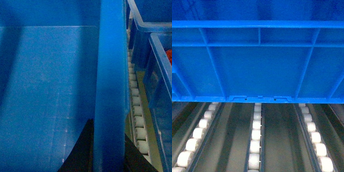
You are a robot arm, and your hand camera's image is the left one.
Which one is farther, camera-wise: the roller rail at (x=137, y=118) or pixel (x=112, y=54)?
roller rail at (x=137, y=118)
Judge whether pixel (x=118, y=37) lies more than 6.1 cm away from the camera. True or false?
true
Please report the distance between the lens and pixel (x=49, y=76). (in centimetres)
26.5
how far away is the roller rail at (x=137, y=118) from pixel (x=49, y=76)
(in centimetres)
25.8
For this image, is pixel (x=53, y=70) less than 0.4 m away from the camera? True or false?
true
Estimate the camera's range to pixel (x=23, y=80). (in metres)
0.263
